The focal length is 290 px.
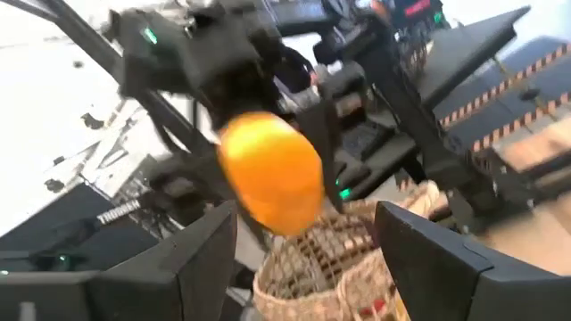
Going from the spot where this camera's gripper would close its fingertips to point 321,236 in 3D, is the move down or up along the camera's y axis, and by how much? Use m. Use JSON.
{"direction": "down", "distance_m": 0.144}

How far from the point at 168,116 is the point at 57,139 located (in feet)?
13.564

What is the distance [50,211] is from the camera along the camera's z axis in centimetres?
188.5

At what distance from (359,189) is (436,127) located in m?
0.378

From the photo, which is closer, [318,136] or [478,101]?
[318,136]

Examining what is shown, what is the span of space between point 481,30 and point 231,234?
101.1 centimetres

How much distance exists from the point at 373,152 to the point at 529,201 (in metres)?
0.480

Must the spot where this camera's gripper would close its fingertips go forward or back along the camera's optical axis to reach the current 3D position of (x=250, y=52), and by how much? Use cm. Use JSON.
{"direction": "forward", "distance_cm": 8.6}

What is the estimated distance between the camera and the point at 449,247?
0.068m

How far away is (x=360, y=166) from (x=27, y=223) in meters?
2.064

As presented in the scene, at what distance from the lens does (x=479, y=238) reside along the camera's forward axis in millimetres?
521

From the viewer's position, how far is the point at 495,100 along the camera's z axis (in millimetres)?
2114

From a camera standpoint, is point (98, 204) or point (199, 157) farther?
point (98, 204)

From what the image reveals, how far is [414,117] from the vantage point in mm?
484

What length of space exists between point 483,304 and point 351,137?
1085mm

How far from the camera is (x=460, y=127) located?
2170mm

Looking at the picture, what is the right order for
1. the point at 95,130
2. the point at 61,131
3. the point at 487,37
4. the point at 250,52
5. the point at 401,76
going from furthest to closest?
the point at 95,130 → the point at 61,131 → the point at 487,37 → the point at 401,76 → the point at 250,52

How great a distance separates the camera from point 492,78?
238.1 centimetres

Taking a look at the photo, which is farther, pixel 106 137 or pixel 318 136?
pixel 106 137

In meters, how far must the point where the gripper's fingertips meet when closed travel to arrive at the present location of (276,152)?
0.062

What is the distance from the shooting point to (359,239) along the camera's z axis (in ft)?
1.980

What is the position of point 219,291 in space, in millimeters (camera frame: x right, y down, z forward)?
(-18, 37, 83)

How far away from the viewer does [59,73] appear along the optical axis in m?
3.410

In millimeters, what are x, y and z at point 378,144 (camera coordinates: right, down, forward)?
(308, -57, 927)

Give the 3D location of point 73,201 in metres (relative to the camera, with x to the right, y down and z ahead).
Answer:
(-1.471, 0.270, 2.011)

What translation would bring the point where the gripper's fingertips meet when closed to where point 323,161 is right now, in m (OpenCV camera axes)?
(0.018, -0.019, 0.095)

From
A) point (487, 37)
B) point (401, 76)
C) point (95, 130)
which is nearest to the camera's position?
point (401, 76)
